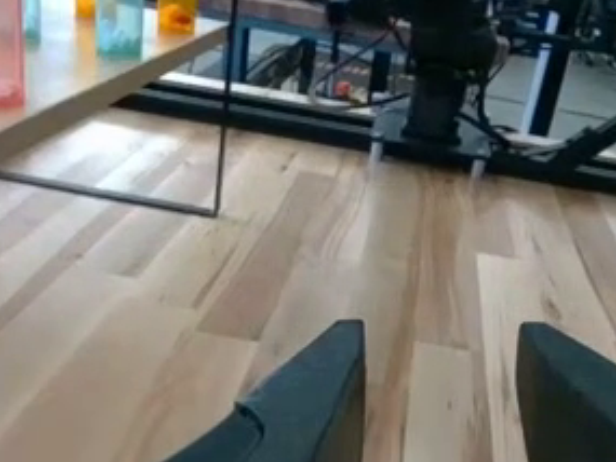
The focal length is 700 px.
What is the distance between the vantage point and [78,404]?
34.1 centimetres

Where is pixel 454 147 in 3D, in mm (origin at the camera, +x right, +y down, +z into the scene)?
(153, -86, 712)

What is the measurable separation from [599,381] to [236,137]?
26.13 inches

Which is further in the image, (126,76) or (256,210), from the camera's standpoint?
(256,210)

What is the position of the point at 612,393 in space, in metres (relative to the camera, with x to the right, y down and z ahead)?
(0.035, 0.019, 0.077)

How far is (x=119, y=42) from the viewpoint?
1.201 ft

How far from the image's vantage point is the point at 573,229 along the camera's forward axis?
0.605 metres

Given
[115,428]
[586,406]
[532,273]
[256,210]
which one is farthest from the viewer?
[256,210]

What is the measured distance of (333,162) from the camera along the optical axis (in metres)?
0.692

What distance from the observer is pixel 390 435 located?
0.343m

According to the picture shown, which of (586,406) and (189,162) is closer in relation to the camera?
(586,406)

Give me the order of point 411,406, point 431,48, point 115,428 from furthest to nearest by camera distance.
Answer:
point 431,48
point 411,406
point 115,428

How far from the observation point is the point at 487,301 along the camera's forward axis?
0.473 m

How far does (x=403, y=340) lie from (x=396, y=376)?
3.9 centimetres

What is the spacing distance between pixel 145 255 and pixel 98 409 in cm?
15.5

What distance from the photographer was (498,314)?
1.506 feet

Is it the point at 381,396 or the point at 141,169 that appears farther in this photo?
the point at 141,169

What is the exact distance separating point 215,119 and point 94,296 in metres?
0.368

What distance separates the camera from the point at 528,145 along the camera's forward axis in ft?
2.418

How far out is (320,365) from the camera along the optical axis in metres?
0.087

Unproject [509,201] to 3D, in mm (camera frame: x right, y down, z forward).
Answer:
(191, -28, 648)

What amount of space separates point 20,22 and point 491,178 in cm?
53.0

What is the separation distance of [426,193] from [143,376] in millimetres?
358
